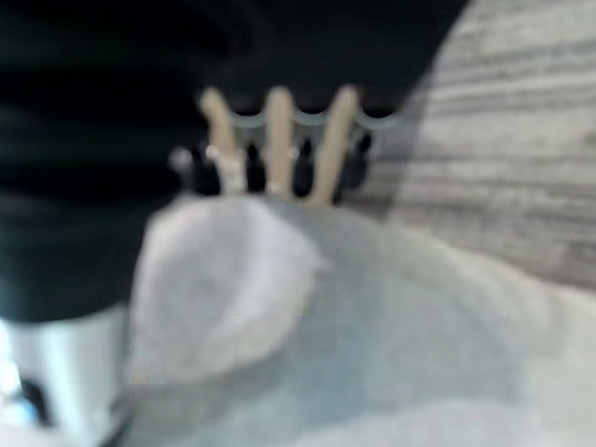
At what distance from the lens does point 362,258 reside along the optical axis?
0.12 meters

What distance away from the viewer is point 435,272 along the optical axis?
0.12 metres

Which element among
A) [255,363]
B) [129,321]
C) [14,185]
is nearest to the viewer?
[14,185]

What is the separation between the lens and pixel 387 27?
70 mm

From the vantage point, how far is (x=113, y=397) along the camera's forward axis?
0.07m

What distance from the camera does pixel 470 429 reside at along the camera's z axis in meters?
0.09

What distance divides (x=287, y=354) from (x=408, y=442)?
0.122 feet

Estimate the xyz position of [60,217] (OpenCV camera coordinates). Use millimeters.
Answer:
(-35, -1, 49)

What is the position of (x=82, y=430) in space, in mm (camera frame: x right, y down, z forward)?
(-44, 43, 65)

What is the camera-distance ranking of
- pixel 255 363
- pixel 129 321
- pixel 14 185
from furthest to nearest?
1. pixel 255 363
2. pixel 129 321
3. pixel 14 185

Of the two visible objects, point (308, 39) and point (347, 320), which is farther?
point (347, 320)

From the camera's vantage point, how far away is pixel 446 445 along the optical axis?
8.3 cm

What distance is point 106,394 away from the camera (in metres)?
0.07

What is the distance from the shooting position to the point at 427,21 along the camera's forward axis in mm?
70

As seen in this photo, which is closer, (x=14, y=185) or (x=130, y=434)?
(x=14, y=185)

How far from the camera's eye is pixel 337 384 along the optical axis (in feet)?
0.29

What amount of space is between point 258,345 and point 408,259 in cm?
6.1

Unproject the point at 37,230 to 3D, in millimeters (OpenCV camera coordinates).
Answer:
(-39, 1, 49)

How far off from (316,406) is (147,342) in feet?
0.17

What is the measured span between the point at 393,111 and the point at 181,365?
0.322 feet

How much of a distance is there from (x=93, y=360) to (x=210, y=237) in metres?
0.06

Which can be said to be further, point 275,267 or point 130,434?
point 275,267
